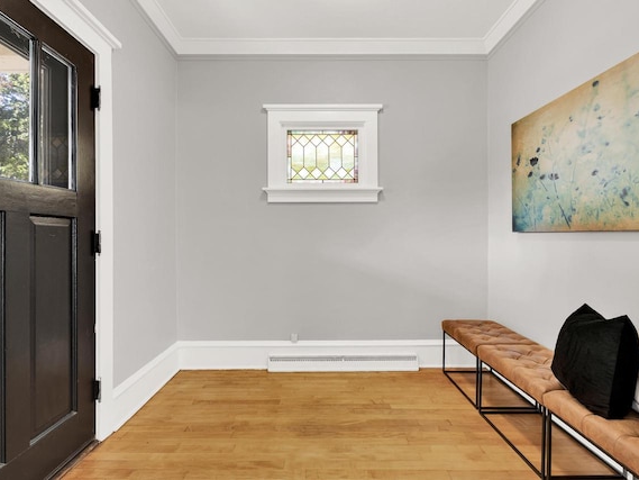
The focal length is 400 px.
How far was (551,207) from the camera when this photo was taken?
7.94 feet

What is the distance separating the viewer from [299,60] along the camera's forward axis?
3.37 meters

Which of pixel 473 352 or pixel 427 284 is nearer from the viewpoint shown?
pixel 473 352

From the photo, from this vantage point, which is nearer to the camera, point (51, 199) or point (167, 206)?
point (51, 199)

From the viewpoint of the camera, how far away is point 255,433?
2.27 metres

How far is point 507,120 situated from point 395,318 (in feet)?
5.97

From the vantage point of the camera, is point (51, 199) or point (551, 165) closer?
point (51, 199)

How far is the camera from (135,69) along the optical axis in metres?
2.60

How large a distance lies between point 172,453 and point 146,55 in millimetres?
2546

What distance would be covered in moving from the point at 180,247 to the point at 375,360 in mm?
1911

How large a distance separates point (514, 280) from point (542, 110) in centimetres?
121

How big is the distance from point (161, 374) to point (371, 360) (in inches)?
65.4

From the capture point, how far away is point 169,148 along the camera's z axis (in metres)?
3.21

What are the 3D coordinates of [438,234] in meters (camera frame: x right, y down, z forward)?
(1.03, -0.05, 3.42)

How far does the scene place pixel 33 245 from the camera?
171cm

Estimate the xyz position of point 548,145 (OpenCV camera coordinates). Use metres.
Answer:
(1.42, -0.59, 2.46)

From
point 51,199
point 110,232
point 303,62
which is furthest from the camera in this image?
point 303,62

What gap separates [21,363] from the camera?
1637 millimetres

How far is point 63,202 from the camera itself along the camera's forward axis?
6.28 feet

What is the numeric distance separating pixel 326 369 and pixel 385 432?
108cm

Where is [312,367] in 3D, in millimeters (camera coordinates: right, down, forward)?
(-56, 1061, 3306)

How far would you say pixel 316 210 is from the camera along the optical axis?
339 centimetres

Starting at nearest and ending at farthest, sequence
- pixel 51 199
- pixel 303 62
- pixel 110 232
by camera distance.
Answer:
1. pixel 51 199
2. pixel 110 232
3. pixel 303 62
